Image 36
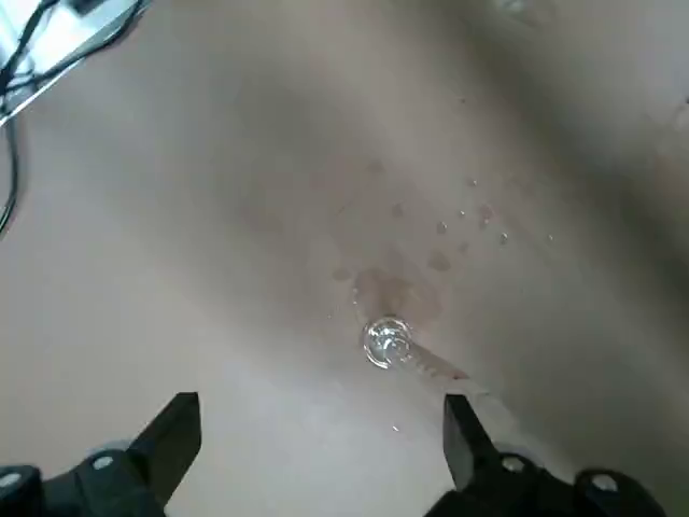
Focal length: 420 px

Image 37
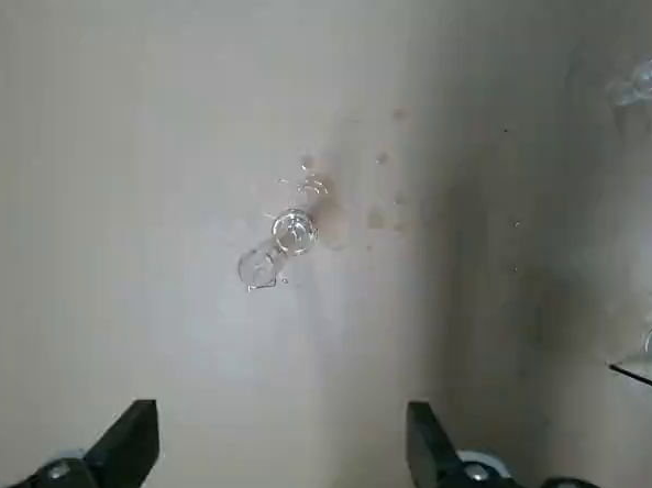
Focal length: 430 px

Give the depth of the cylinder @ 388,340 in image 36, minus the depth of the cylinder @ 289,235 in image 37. -10.0 cm
